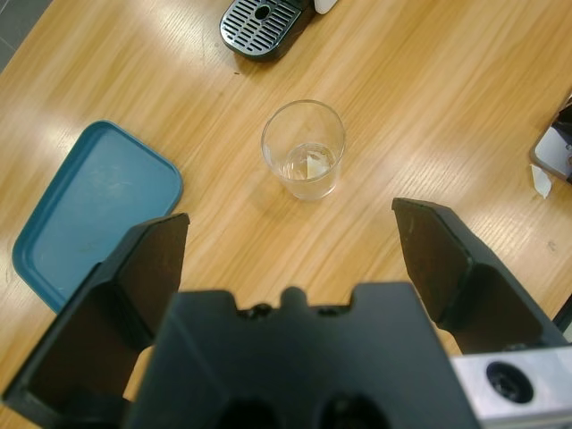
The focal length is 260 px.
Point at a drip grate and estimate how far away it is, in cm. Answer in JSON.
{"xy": [261, 21], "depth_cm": 30.4}
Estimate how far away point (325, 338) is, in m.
0.048
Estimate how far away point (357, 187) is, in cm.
29.4
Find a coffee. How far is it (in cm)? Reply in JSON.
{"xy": [308, 164], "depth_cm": 30.5}
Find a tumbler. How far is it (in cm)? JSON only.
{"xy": [304, 147], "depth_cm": 30.7}
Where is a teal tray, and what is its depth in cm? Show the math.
Position in the image: (90, 210)
Edges: (21, 277), (150, 148)
Size in pixels = √((150 − 21)² + (277 − 148)²) = 182 px
True size ≈ 24.7 cm
Distance = focal length × true size / size in pixels = 260 × 24.7 / 182 = 35.3 cm
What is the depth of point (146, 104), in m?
0.351
